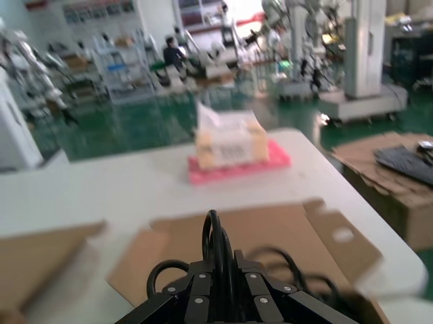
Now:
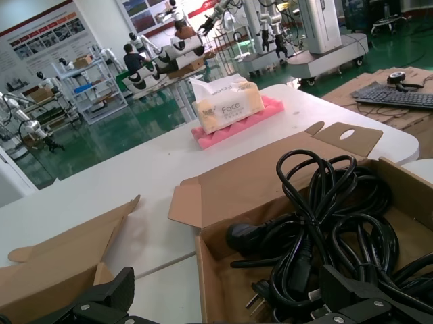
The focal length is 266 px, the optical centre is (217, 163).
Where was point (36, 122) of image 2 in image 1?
[59, 91]
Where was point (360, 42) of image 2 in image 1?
[398, 96]
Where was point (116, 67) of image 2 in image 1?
[153, 55]
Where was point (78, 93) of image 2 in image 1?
[111, 71]
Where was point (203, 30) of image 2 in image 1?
[245, 43]
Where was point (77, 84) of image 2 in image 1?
[113, 61]
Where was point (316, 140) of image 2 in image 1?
[309, 223]
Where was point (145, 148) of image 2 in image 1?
[140, 159]
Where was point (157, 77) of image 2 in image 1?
[184, 80]
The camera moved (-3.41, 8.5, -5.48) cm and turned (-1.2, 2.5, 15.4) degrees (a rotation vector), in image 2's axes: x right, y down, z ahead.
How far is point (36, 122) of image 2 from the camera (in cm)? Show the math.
Same point in image 1: (59, 91)
Lens distortion: small
Corrected for the turn = (59, 91) rotated by (1.2, -2.5, -15.4) degrees = (27, 131)
Shift in x = 27 - 36 = -9 px, too small to triangulate
Estimated depth: about 246.6 cm
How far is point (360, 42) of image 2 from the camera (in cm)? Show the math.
Same point in image 1: (398, 96)
Lens distortion: small
Corrected for the turn = (398, 96) rotated by (1.2, -2.5, -15.4) degrees = (359, 49)
Shift in y = 49 - 42 = 7 px, too small to triangulate
Estimated depth: about 223.4 cm
